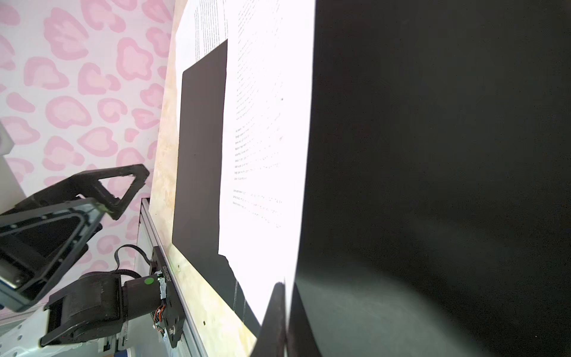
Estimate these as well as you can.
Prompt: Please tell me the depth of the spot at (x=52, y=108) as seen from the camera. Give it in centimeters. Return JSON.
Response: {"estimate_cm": 44.2}

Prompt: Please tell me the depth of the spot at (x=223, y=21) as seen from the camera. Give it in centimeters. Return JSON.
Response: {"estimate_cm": 27.0}

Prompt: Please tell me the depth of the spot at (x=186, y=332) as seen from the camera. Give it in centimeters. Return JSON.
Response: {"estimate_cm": 32.7}

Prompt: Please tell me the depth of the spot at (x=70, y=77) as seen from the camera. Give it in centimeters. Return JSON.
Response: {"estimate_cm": 44.4}

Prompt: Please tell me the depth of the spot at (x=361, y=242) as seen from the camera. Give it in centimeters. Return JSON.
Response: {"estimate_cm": 12.5}

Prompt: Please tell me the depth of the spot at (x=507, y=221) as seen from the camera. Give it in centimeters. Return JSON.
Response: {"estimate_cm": 8.2}

